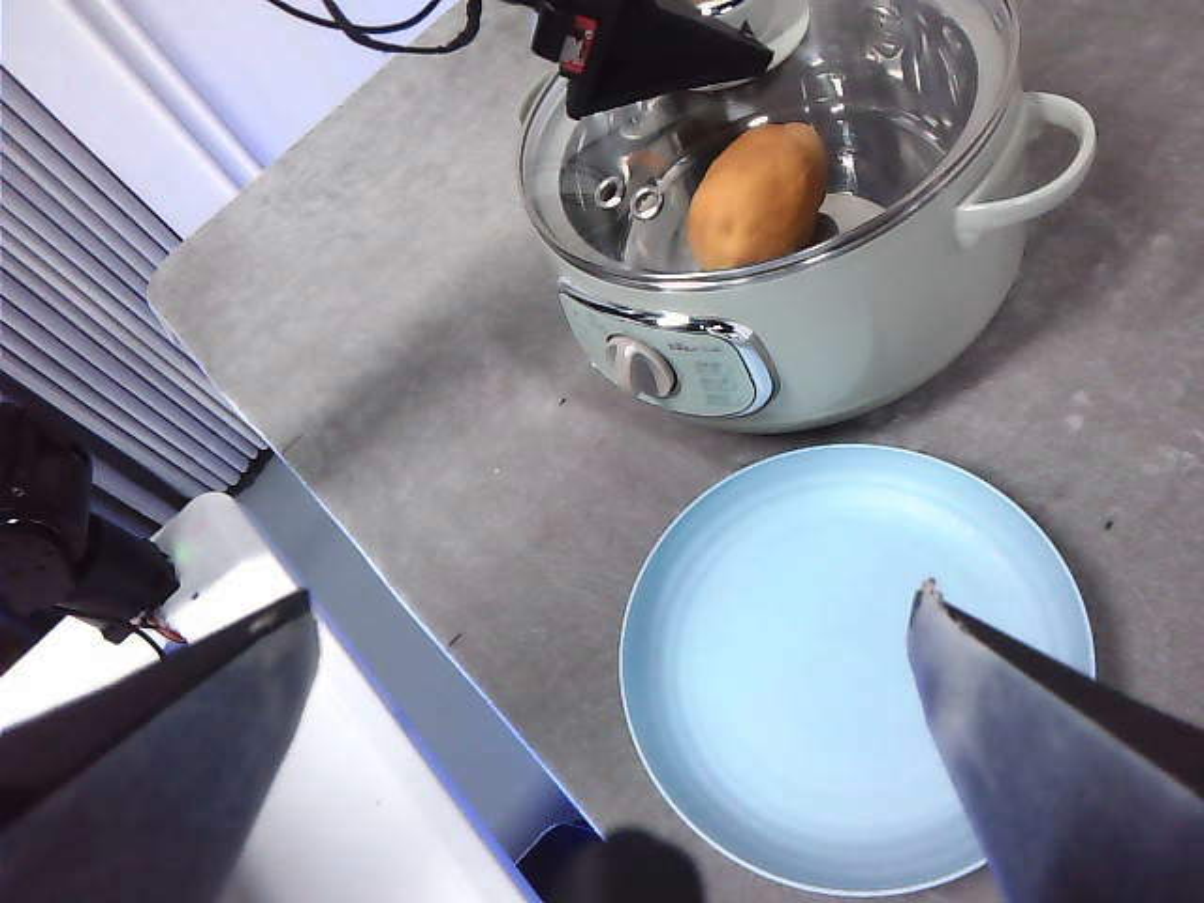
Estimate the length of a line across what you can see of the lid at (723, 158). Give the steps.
True size ≈ 22.3 cm
Edges: (532, 218), (1012, 69)
Apparent size = √((1012 - 532)² + (218 - 69)²) = 503 px
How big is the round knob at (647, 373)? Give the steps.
True size ≈ 3.8 cm
Edges: (607, 353), (675, 387)
Apparent size = √((675 - 607)² + (387 - 353)²) = 76 px
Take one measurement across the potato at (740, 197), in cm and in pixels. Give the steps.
True size ≈ 7.0 cm
Edges: (691, 207), (826, 180)
Apparent size = √((826 - 691)² + (207 - 180)²) = 138 px
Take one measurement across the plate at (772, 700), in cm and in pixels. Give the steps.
True size ≈ 19.8 cm
Edges: (730, 855), (957, 469)
Apparent size = √((957 - 730)² + (855 - 469)²) = 448 px
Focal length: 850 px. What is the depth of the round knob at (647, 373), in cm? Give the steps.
Distance = focal length · true size / apparent size = 850 · 3.8 / 76 = 42.5 cm
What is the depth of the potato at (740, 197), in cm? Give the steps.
Distance = focal length · true size / apparent size = 850 · 7.0 / 138 = 43.1 cm
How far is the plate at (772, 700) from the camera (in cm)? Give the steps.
Distance = focal length · true size / apparent size = 850 · 19.8 / 448 = 37.6 cm
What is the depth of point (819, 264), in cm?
34.5
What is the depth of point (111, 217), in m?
1.423
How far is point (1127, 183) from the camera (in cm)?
46.9
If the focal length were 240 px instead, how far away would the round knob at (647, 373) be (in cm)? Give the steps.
Distance = focal length · true size / apparent size = 240 · 3.8 / 76 = 12.0 cm
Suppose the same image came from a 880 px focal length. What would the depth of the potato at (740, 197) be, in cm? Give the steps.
Distance = focal length · true size / apparent size = 880 · 7.0 / 138 = 44.6 cm
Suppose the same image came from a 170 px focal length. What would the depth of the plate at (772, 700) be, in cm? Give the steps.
Distance = focal length · true size / apparent size = 170 · 19.8 / 448 = 7.5 cm
